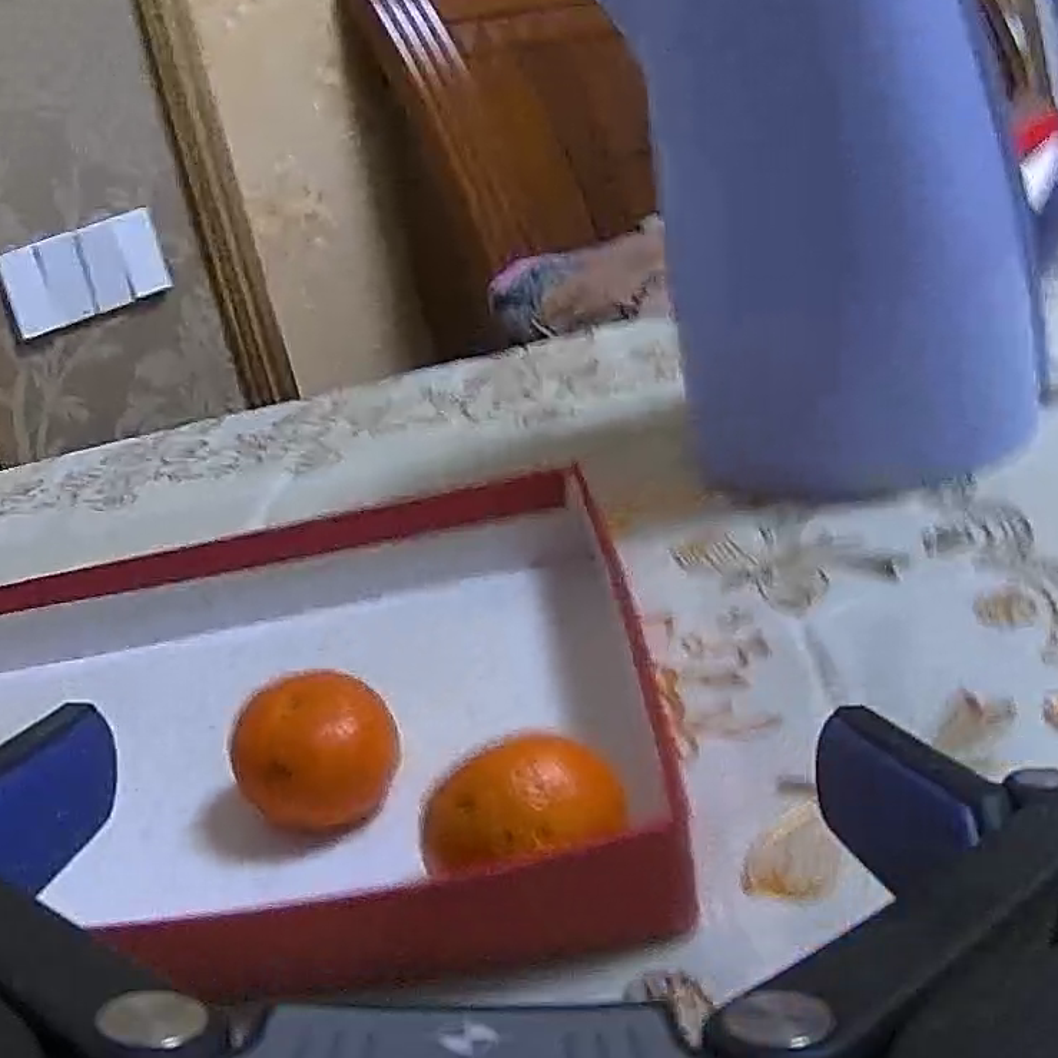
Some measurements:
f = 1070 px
Please state where the blue kettle is relative to the camera as three numbers (x, y, z) in mm, using axes x right, y forward, z up. -> (137, 353, 73)
